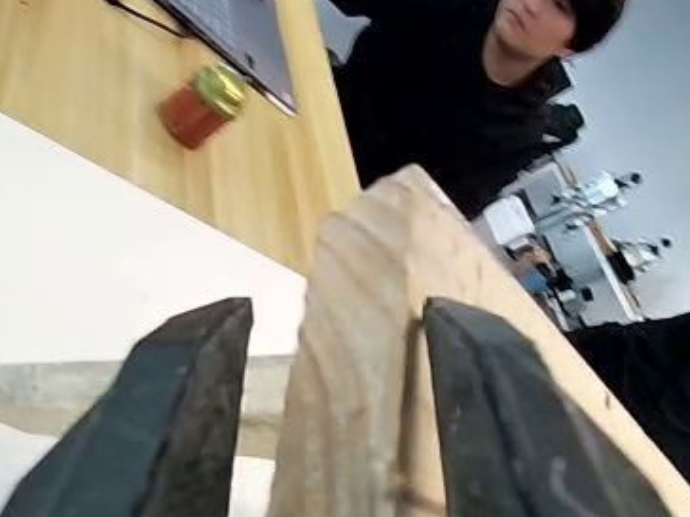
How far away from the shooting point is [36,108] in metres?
0.404

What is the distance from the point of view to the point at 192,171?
1.702 feet

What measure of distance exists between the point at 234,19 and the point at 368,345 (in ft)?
2.308

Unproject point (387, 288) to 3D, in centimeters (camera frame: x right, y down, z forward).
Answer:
(0.8, 0.6, 10.4)

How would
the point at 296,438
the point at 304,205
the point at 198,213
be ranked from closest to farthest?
the point at 296,438 < the point at 198,213 < the point at 304,205

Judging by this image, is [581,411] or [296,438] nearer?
[581,411]

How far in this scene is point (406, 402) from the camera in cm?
9.4

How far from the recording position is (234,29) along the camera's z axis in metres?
0.701

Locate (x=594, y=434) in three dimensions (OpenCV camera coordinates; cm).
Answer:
(2.8, 2.0, 6.5)

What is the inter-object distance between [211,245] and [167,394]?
0.409 m

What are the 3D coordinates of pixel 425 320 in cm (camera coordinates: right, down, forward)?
(1.3, 1.0, 9.5)

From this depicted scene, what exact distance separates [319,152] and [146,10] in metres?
0.281

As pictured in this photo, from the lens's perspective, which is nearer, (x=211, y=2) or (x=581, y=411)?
(x=581, y=411)

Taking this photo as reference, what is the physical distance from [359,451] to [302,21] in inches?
37.92

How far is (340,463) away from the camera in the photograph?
93 mm

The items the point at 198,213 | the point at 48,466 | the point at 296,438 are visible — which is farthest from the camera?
the point at 198,213

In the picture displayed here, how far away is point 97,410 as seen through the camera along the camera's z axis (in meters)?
0.066

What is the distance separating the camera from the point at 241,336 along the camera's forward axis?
9.2cm

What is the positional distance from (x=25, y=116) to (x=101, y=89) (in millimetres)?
89

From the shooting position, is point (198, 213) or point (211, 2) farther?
point (211, 2)

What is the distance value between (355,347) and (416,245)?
24mm

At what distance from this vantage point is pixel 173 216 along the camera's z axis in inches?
17.46

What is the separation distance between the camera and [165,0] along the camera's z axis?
60.0 cm
